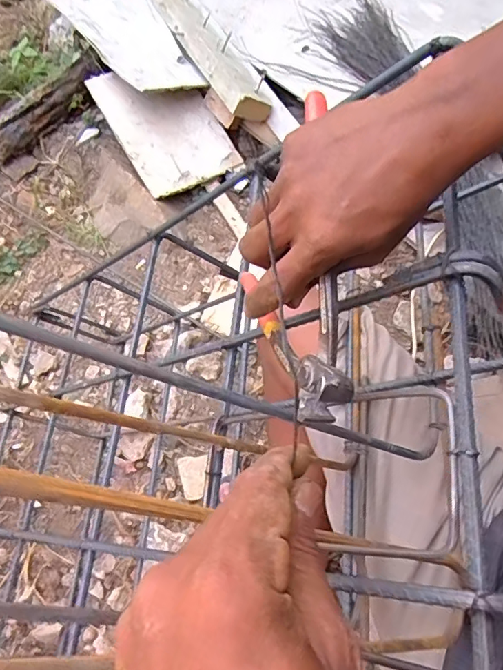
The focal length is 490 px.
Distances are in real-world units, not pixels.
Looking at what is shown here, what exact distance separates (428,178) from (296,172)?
0.07 m

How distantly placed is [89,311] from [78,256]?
149 millimetres

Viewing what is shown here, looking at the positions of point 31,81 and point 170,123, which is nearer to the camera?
point 170,123

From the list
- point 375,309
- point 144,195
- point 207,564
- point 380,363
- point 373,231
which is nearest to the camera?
point 207,564

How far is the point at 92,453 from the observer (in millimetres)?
925

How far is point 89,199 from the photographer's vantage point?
115.7 cm

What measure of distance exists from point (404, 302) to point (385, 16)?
0.68 metres

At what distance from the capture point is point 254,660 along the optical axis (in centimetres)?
13.2

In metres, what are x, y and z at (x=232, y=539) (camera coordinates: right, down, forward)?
(-0.006, 0.065, 0.153)

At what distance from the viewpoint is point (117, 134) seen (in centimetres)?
112.2

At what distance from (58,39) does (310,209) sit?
4.736 ft

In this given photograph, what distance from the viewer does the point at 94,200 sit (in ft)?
3.77

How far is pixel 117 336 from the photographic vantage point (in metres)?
0.99

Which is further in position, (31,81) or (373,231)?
(31,81)

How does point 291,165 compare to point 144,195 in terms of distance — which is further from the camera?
point 144,195

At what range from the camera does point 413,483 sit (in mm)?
507

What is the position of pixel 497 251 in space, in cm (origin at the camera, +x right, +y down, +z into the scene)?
(41.5, -14.0, 83.8)

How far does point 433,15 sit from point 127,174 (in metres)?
0.75

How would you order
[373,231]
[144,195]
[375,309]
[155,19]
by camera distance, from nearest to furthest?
[373,231] → [375,309] → [144,195] → [155,19]

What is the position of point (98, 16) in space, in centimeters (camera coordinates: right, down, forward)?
(-37.4, -77.6, 120.0)

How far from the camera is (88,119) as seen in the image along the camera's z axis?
1201 millimetres

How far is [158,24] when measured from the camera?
1236 millimetres

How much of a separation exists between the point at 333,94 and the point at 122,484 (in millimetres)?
936
